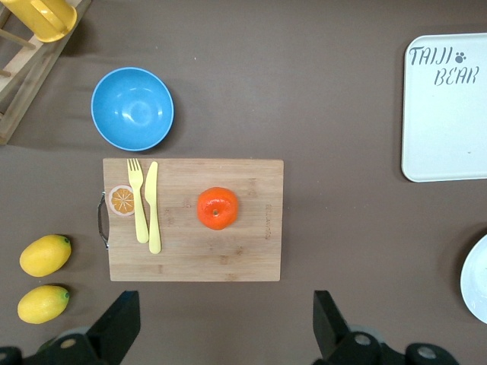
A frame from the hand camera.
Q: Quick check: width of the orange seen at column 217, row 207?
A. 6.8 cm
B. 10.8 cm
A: A.
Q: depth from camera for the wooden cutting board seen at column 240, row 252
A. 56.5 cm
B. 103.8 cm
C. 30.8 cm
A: A.
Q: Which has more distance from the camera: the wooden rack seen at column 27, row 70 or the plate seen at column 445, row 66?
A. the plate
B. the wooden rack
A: A.
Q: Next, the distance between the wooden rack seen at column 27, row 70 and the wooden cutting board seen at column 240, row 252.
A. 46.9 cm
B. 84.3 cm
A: A.
